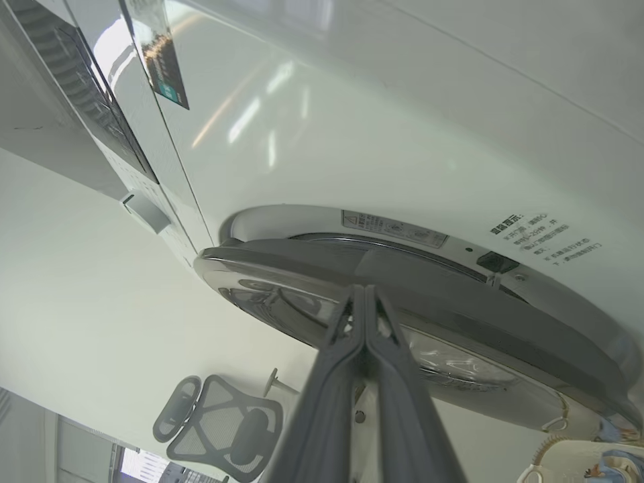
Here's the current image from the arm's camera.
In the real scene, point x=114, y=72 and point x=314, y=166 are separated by 12.8 cm, point to point.
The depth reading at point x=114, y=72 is 19.9 cm.
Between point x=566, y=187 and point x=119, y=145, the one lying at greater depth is point x=119, y=145.
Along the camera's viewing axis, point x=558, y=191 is 13.1 cm out.
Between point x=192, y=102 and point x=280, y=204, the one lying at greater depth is point x=280, y=204.
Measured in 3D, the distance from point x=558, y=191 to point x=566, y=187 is 0.5 cm.
